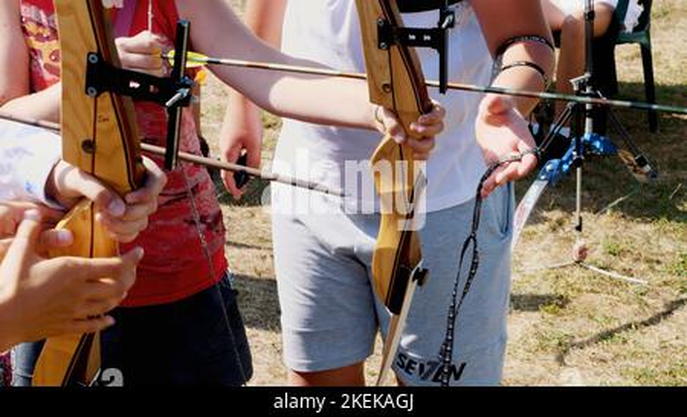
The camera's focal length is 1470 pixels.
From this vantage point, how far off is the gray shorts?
Around 250 cm.
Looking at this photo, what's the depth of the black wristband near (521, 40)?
Around 233 cm.
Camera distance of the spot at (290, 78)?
Around 236 cm.
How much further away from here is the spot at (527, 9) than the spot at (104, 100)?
Around 34 cm.
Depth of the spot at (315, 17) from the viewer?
Around 239 cm.
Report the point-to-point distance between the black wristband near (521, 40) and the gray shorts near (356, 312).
Around 54 cm.
